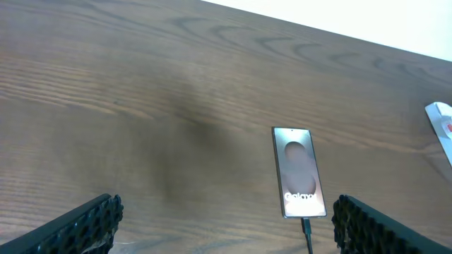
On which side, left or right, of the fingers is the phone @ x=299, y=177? right
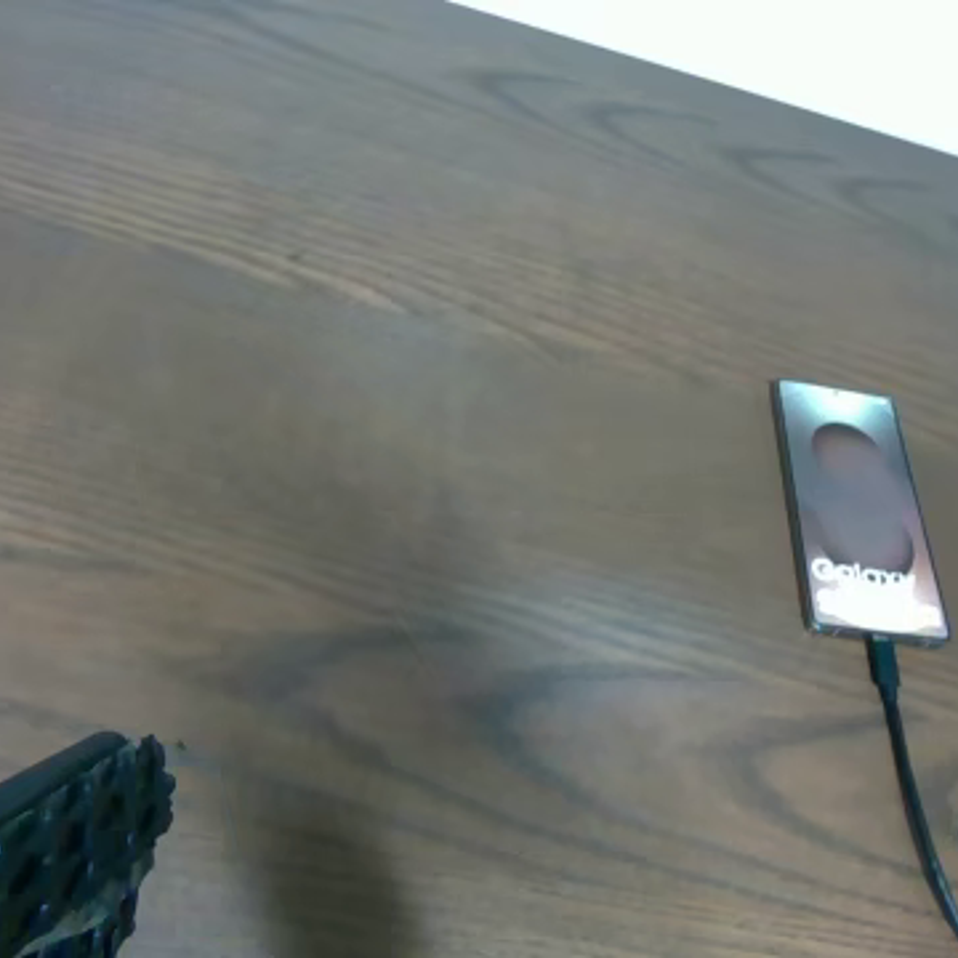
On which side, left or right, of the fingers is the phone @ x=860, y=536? right
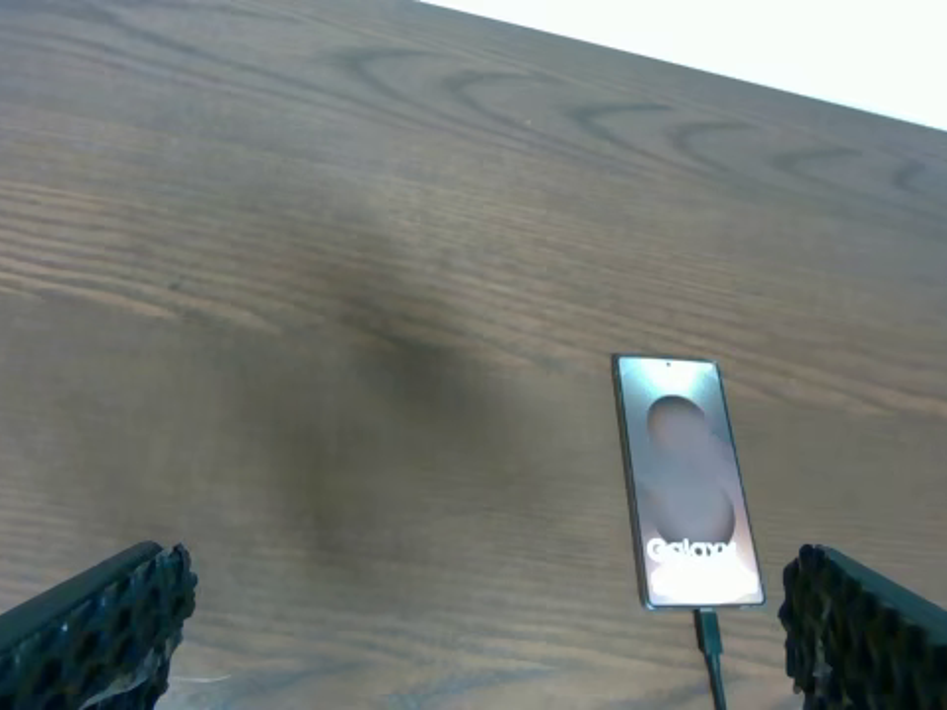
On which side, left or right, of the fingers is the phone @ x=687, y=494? right
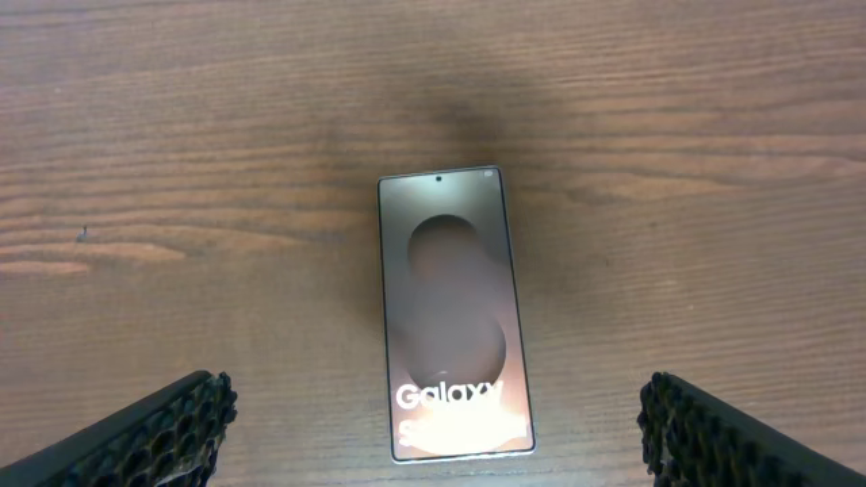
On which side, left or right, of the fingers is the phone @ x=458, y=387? right
